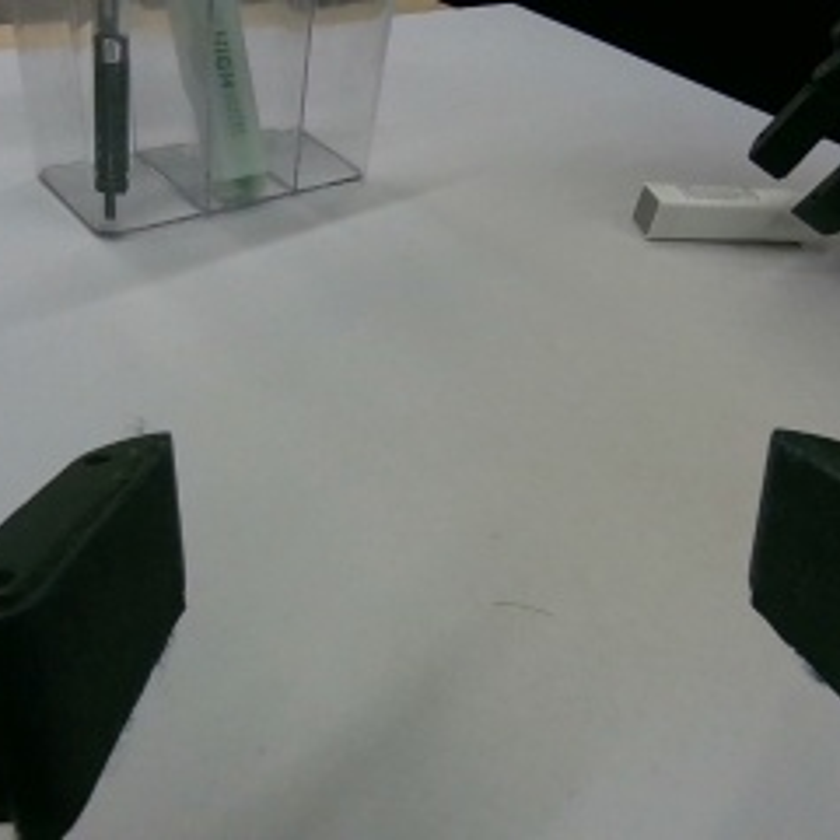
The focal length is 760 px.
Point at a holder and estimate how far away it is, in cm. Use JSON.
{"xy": [201, 99], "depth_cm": 26.1}
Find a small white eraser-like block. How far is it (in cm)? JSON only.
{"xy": [684, 211], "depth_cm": 33.8}
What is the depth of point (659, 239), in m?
0.349
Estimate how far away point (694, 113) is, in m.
0.495
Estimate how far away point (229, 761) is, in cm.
14.7
